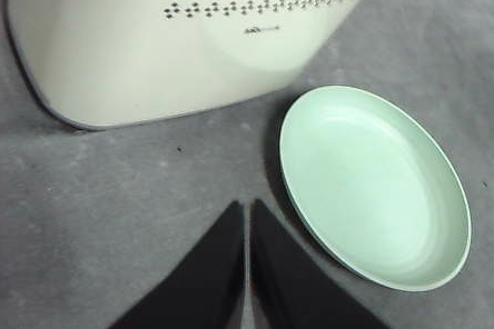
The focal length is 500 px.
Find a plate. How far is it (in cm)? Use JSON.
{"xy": [376, 191], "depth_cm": 47.9}
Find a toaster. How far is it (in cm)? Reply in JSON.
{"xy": [146, 17], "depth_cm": 28.7}
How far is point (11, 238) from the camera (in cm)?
32.3
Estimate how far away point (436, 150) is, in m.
0.52
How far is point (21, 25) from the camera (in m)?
0.37
